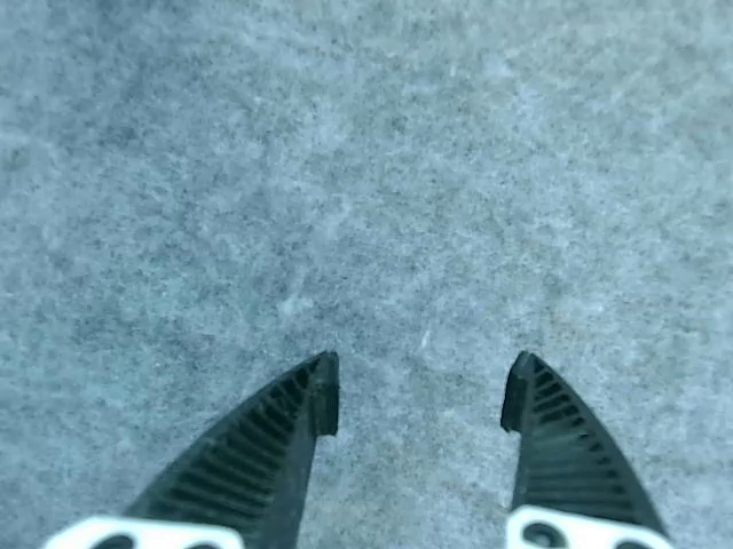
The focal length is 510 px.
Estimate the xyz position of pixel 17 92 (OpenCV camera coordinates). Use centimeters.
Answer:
(-10.2, -5.2, 14.6)

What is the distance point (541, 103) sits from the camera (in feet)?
0.473

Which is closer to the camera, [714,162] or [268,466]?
[268,466]

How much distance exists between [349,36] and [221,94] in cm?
4.0

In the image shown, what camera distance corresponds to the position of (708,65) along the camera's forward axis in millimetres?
145

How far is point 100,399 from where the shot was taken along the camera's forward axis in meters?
0.137

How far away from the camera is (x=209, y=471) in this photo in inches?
3.38

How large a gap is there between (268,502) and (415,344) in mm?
64

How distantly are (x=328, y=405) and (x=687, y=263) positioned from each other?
0.102 metres

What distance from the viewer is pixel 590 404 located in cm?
13.7

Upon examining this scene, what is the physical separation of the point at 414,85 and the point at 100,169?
0.090 m

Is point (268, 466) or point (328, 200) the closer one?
point (268, 466)

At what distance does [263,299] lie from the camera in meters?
0.139

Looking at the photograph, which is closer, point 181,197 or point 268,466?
point 268,466

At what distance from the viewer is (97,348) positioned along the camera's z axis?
0.139m

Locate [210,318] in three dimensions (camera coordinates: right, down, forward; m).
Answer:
(-0.045, 0.012, 0.139)

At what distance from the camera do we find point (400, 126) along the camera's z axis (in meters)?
0.143

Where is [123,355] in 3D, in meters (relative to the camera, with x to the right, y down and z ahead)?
(-0.068, 0.021, 0.138)

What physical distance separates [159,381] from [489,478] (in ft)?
0.297

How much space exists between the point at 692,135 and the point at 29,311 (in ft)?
0.614

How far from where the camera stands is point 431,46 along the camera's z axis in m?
0.146
